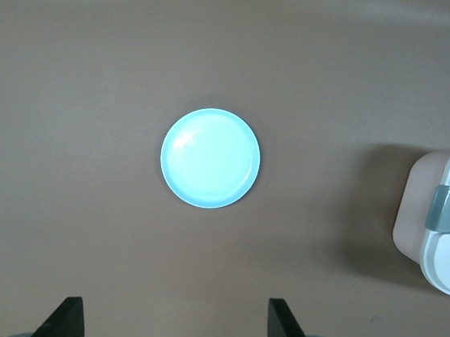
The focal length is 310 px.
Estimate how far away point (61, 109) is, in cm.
61.8
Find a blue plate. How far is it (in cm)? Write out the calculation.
Position in the image: (210, 157)
Edges: (210, 108), (210, 208)
Span in pixels = 208 - 108 = 100 px
True span ≈ 18.6 cm
Depth = focal length × true span / span in pixels = 310 × 18.6 / 100 = 57.7 cm
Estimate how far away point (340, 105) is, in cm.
57.2
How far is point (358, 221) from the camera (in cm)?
59.3
